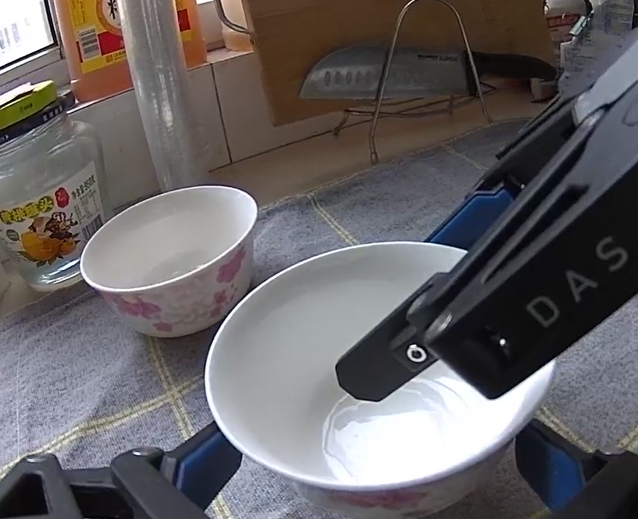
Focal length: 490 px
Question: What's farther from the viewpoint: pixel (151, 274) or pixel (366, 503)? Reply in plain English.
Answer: I think pixel (151, 274).

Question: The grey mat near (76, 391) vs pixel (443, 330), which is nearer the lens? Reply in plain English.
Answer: pixel (443, 330)

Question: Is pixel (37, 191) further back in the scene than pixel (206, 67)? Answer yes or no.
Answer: no

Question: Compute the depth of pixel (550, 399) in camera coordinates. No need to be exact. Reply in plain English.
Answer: That's 0.21 metres.

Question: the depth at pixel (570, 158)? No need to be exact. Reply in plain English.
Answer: The depth is 0.10 metres.

